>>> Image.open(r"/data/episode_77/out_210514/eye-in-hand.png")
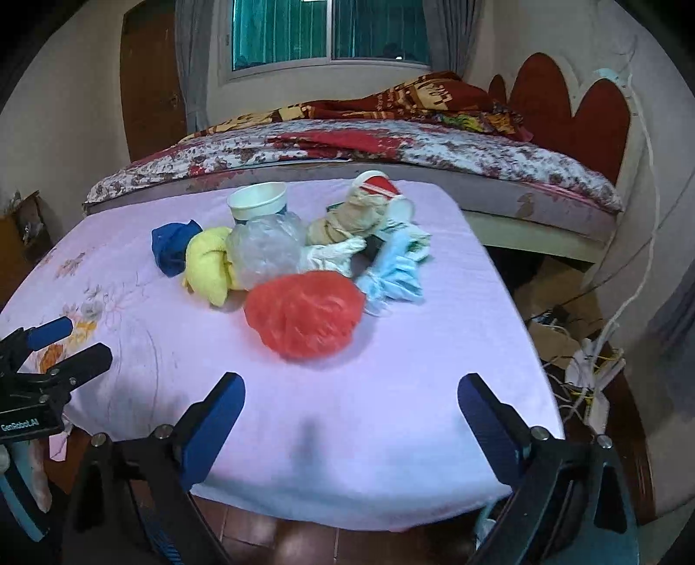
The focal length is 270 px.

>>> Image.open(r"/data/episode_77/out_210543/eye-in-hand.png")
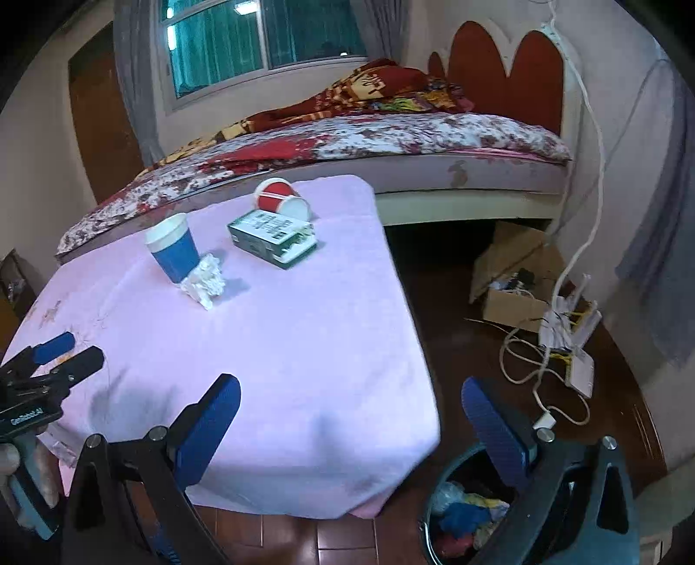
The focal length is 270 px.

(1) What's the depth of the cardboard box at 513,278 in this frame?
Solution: 81.2 centimeters
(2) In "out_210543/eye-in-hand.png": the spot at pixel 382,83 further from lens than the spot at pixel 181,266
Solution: yes
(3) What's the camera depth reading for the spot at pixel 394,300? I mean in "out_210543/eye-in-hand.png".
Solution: 24.7 centimeters
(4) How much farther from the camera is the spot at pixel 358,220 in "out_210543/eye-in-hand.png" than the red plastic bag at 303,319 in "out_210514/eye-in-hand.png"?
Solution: 20.0 centimeters
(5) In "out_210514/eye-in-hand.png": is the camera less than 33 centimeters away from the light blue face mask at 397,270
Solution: yes
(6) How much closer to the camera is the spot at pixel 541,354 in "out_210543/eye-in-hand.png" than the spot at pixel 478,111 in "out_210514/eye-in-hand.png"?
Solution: 34.3 centimeters
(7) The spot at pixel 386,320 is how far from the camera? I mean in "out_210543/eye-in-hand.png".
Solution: 22.9 centimeters
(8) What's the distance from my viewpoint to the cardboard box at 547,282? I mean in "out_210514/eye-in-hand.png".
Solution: 77.8 centimeters
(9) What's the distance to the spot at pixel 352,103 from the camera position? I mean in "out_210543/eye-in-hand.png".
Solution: 113.4 centimeters
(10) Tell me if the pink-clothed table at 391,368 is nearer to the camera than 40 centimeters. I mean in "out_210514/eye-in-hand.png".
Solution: yes
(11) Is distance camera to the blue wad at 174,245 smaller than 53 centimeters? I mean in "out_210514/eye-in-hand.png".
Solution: yes
